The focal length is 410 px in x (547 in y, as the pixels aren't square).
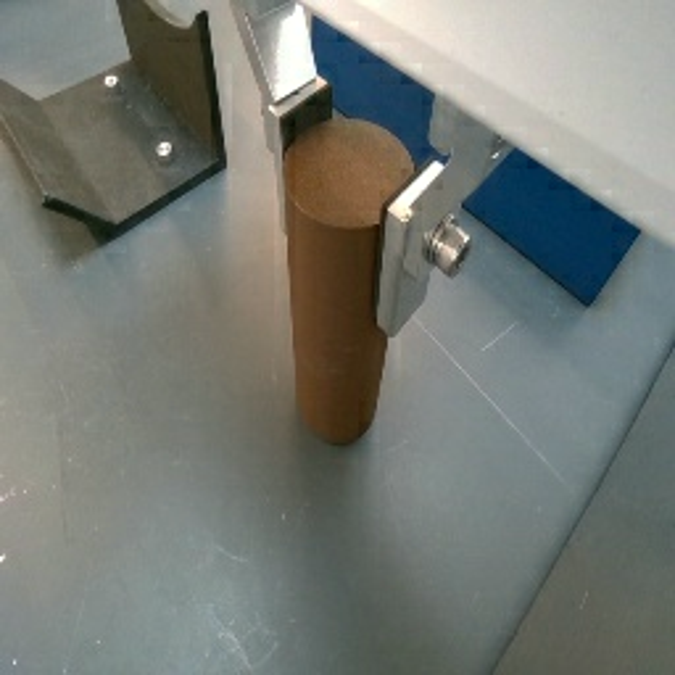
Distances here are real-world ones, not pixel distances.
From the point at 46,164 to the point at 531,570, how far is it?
0.288 meters

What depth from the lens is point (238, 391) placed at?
20.3 cm

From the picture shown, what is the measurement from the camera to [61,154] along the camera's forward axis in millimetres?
253

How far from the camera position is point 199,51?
0.226 metres

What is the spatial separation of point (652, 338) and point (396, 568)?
0.180 meters

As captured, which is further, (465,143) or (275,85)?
(275,85)

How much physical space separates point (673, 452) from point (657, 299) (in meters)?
0.100

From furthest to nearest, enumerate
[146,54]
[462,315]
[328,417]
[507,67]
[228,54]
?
[228,54], [146,54], [462,315], [328,417], [507,67]

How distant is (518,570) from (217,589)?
0.125m

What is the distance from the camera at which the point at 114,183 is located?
25.5cm

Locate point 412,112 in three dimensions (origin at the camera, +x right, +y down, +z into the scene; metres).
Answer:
(0.053, -0.109, 0.263)

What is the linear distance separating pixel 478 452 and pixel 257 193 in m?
0.176

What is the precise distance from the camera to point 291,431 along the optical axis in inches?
7.70

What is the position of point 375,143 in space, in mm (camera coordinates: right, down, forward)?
(14, -46, 129)

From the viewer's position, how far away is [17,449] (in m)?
0.185

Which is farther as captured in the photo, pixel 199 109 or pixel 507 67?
pixel 199 109

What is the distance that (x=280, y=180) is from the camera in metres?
0.140

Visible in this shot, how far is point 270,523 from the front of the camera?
17.7 centimetres

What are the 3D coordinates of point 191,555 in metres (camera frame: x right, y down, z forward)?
(-0.058, 0.068, 0.170)

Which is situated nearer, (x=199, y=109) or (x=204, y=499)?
(x=204, y=499)

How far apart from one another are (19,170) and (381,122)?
0.240m

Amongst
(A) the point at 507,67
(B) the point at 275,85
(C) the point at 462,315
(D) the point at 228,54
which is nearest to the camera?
(A) the point at 507,67

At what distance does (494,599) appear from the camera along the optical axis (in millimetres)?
168
